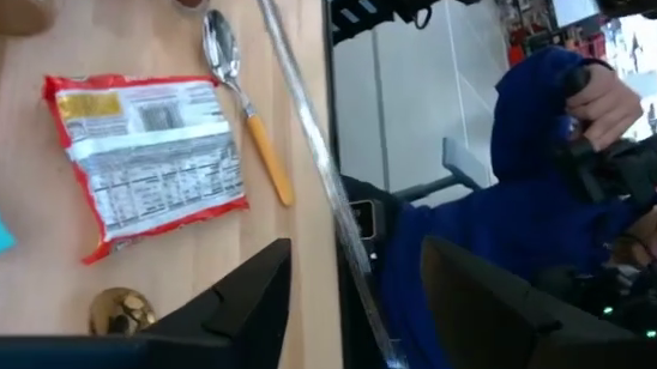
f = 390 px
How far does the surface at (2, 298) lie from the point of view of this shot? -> 0.203 metres
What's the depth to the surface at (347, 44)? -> 2.347 metres
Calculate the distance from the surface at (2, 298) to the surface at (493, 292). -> 0.247 metres
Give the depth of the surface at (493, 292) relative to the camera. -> 0.071 metres
